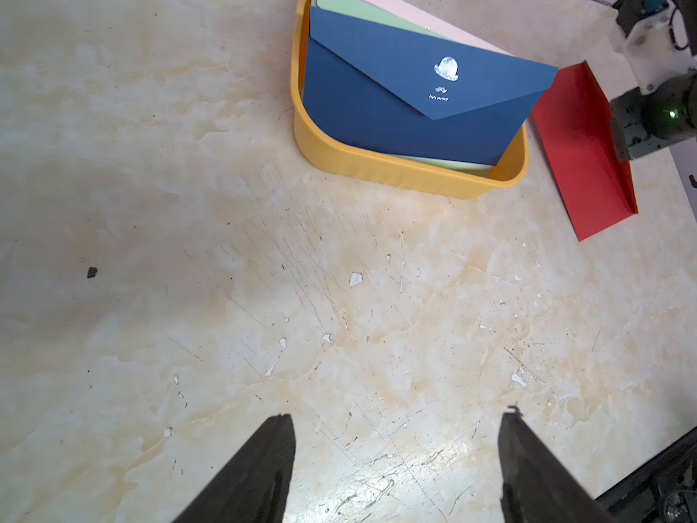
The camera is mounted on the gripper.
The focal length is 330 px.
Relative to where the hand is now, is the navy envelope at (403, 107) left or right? right
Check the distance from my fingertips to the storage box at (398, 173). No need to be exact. 23 cm
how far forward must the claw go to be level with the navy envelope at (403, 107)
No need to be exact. 24 cm
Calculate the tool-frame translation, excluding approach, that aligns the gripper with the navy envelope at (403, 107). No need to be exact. 1 cm to the right; 6 cm up
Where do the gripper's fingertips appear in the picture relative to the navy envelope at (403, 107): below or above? below
